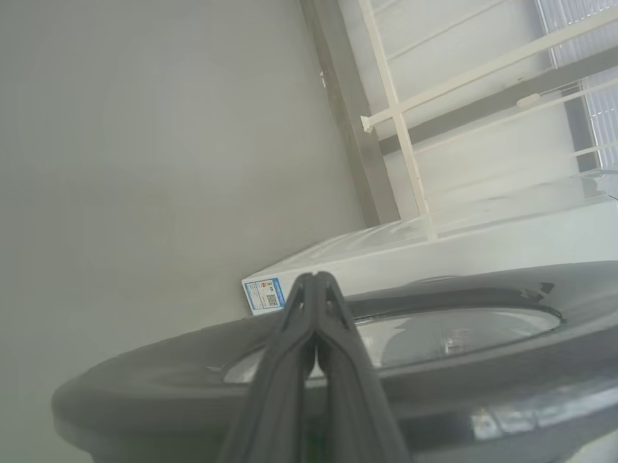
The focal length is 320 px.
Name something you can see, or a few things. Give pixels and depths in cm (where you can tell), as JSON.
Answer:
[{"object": "white washing machine", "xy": [491, 238], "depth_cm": 40.4}, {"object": "grey floor", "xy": [73, 161], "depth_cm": 49.7}, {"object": "blue label sticker", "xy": [264, 295], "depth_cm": 64.9}, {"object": "washing machine door", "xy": [170, 380]}]

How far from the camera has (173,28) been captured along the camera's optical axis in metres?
0.695

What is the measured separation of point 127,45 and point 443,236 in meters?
0.680

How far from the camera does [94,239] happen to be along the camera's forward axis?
0.504 metres

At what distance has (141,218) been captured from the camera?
573mm

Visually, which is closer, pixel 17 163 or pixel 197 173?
pixel 17 163

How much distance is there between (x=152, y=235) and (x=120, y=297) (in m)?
0.121

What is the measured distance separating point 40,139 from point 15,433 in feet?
1.308

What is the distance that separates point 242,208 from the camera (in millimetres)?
783

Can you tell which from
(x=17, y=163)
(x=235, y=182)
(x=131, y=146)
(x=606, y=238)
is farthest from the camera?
(x=235, y=182)

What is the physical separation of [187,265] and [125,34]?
18.49 inches

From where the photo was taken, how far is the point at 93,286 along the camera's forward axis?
493 mm

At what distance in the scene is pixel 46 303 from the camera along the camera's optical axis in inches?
17.32

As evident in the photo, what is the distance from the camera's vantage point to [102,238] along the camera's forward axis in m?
0.514

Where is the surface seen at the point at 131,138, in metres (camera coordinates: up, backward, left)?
(0.172, -0.581, 0.328)

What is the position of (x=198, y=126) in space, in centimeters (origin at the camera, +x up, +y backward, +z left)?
(24.0, -71.4, 25.1)

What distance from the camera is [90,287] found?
490 millimetres

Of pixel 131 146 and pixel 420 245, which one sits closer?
pixel 420 245
